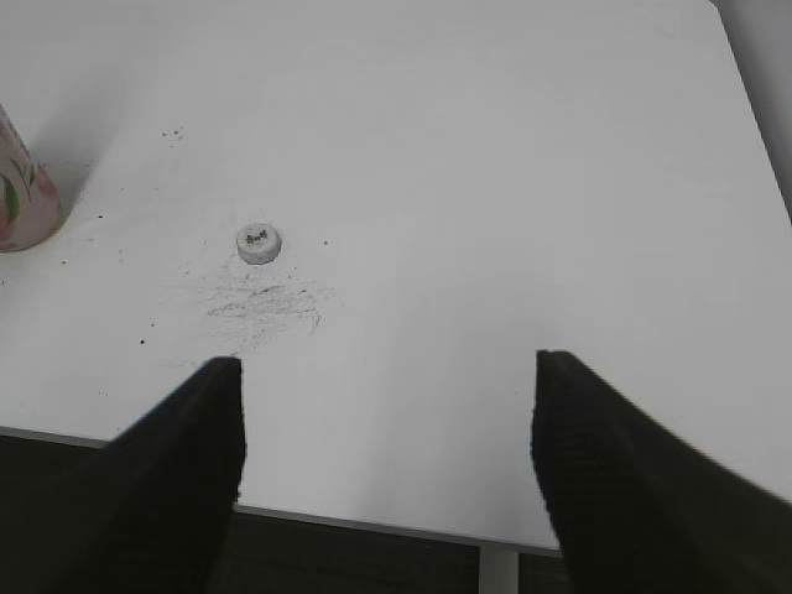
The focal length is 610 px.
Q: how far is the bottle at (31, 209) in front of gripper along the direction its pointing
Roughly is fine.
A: About 31 centimeters.
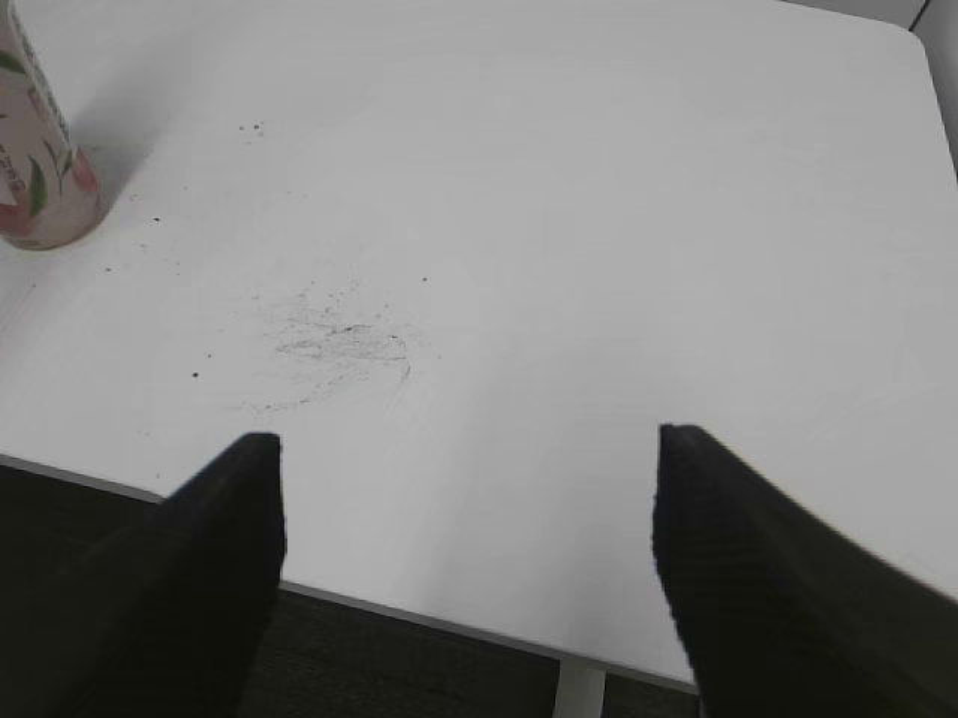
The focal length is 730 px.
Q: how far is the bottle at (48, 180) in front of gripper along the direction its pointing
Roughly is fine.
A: About 31 centimeters.
